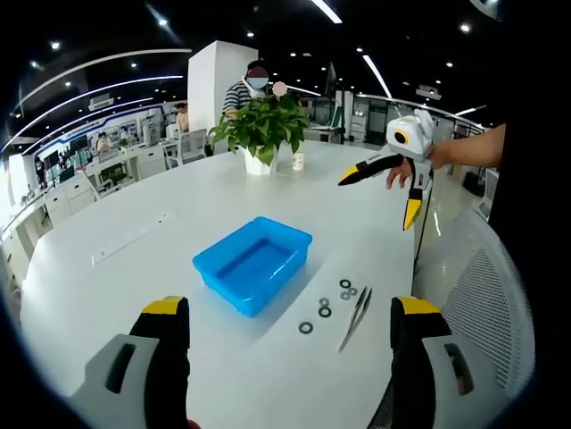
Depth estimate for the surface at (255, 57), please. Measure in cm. 288.1 centimeters.
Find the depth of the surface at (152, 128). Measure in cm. 230.5 centimeters.
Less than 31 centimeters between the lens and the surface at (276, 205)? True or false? False.
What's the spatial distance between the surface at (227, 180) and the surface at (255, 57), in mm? 3843 millimeters.
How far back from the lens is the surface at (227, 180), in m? 0.718 meters.
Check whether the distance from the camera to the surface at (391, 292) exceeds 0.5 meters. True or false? False.
